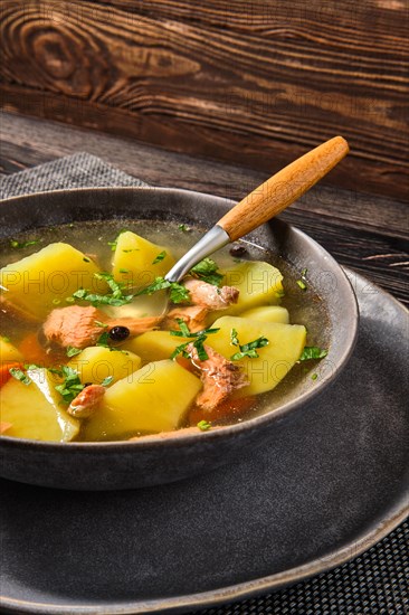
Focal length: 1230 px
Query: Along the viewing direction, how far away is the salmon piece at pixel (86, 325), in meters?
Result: 0.619 meters
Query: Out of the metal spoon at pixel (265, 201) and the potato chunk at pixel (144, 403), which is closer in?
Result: the potato chunk
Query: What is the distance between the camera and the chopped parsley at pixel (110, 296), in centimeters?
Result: 65.5 centimeters
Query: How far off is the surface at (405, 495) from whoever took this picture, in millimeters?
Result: 563 millimeters
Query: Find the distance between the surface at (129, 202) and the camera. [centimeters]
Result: 71.2 centimeters
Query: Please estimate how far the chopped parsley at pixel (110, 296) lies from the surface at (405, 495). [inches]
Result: 7.6 inches
